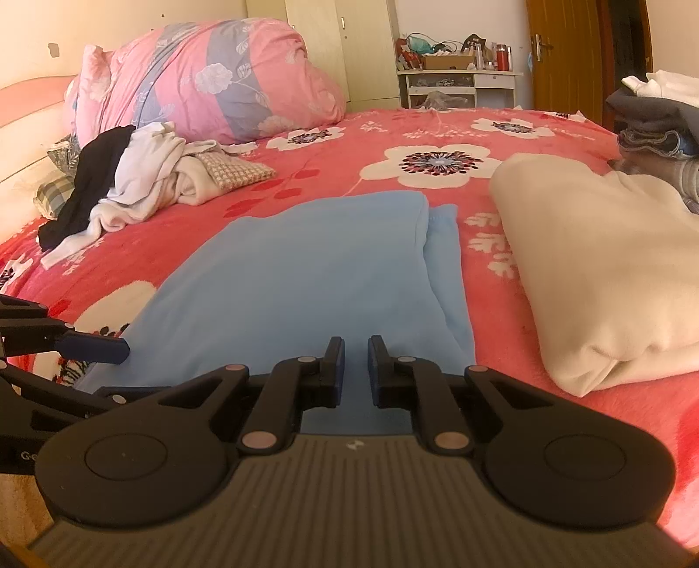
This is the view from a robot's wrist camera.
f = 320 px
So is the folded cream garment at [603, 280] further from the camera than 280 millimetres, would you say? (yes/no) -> No.
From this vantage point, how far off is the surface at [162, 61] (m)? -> Depth: 0.734 metres.
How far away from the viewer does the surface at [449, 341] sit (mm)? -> I'd say 146 millimetres.
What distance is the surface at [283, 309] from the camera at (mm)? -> Approximately 177 millimetres.
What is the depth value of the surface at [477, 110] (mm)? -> Around 1024 millimetres.
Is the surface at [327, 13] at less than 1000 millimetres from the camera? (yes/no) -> No.
